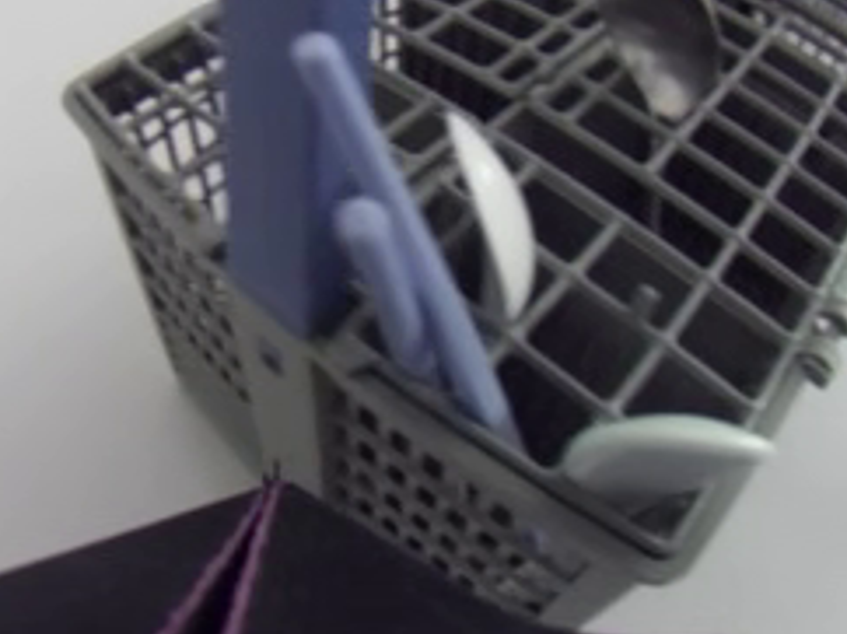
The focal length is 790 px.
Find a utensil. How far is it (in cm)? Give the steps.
Position in the image: (498, 201)
Edge pixels: (478, 128), (521, 313)
Span in the image = sqrt((521 - 478)**2 + (313 - 128)**2) = 190 px
Real span ~ 3.2 cm
Depth = focal length * real span / span in the image = 790 * 3.2 / 190 = 13.3 cm
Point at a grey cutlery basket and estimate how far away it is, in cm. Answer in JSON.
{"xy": [701, 215], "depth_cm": 13.7}
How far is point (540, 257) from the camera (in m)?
0.134
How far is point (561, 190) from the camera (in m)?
0.143
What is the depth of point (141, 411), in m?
0.249
